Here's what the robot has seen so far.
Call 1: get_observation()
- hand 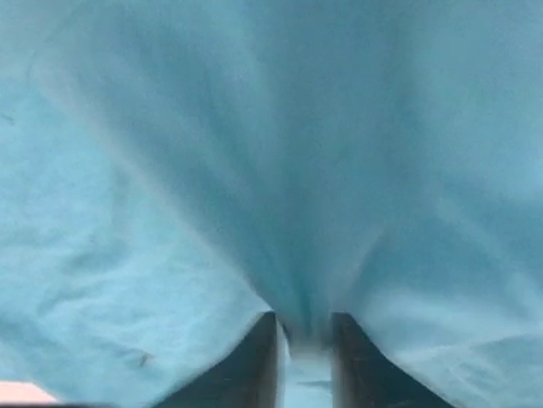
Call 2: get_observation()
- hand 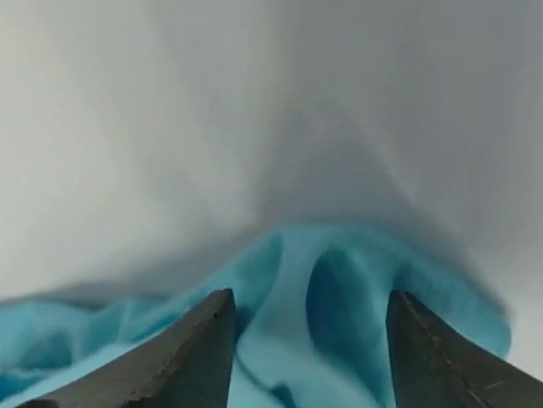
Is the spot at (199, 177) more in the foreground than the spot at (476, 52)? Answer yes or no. No.
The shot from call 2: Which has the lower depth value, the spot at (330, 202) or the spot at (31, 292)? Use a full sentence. Between the spot at (330, 202) and the spot at (31, 292), the one that comes first in depth is the spot at (330, 202).
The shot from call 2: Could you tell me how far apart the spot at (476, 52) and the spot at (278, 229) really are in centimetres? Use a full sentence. The distance from the spot at (476, 52) to the spot at (278, 229) is 7.6 centimeters.
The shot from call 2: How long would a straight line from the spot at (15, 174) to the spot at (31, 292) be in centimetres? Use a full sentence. Between the spot at (15, 174) and the spot at (31, 292), the distance is 6.1 centimeters.
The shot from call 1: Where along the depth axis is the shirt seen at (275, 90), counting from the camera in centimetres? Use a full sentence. The distance from the camera to the shirt seen at (275, 90) is 17.9 centimeters.
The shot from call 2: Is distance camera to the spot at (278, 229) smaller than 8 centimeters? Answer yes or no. No.
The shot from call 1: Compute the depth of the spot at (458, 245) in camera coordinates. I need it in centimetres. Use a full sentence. The camera is separated from the spot at (458, 245) by 19.8 centimeters.
